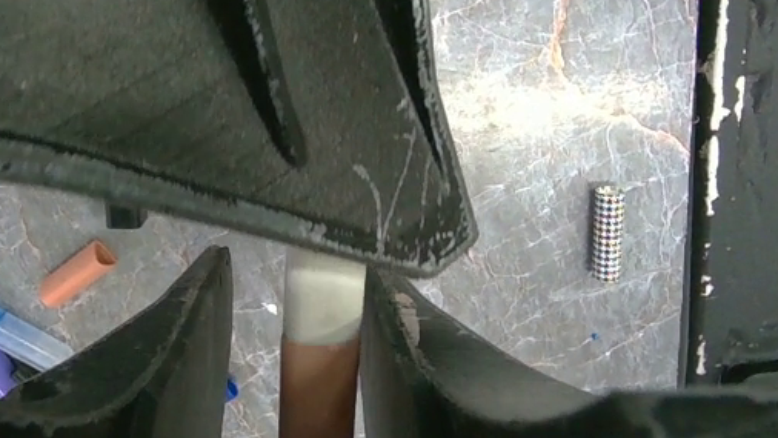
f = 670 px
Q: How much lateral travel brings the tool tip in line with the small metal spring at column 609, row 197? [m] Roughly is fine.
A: right: 0.11m
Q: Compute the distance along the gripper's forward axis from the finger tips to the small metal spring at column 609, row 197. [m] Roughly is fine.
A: 0.07m
